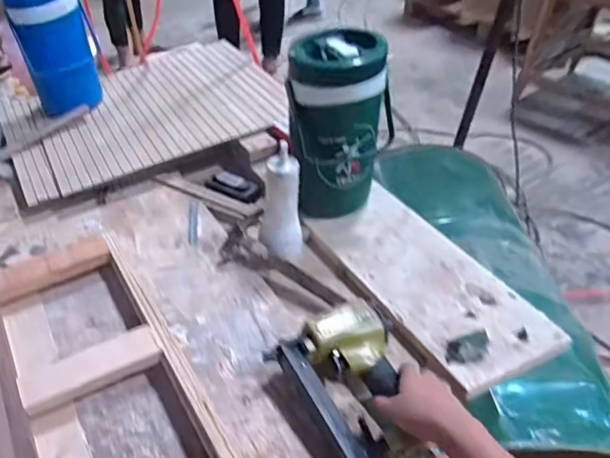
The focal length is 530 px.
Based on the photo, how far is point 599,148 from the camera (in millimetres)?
2676

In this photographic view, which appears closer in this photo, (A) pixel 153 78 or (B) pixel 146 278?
(B) pixel 146 278

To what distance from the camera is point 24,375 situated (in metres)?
0.631

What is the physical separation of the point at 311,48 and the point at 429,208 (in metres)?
0.747

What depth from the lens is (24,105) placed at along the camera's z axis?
1153 mm

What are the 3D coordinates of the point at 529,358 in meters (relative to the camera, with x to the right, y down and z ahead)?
(0.268, 0.164, 0.690)

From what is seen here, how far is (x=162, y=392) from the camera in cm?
62.2

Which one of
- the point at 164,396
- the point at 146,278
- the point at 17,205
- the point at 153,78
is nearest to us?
the point at 164,396

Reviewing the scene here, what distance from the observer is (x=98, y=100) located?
1.157 meters

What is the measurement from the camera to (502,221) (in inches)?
52.24

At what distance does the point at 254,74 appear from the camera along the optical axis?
4.029 feet

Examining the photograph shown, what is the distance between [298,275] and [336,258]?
84mm

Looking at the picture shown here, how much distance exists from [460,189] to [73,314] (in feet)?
3.294

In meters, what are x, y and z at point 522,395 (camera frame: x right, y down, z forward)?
(0.352, 0.281, 0.917)

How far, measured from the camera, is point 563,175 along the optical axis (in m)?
2.583

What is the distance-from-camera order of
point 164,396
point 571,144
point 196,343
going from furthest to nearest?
point 571,144, point 196,343, point 164,396

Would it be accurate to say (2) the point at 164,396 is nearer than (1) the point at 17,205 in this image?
Yes

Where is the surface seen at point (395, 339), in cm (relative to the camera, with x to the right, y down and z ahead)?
(11.6, 14.9, 71.9)

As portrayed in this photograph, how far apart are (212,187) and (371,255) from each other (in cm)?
32.7

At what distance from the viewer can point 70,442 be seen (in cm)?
56.1

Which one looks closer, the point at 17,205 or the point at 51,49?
the point at 17,205

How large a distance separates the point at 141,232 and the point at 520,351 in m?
0.592

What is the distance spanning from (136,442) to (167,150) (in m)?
0.594
